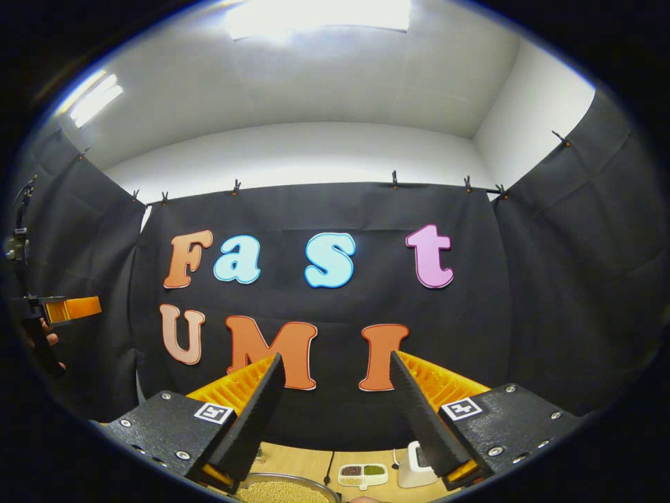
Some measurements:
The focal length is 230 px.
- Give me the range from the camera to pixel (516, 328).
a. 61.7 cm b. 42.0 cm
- a
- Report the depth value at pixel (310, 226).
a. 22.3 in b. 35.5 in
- b
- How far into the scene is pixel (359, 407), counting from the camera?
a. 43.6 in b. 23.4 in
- b
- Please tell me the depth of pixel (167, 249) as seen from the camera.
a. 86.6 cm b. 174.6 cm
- a
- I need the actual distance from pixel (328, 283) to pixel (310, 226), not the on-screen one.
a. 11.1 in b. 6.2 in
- a
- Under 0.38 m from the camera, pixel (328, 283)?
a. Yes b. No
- b
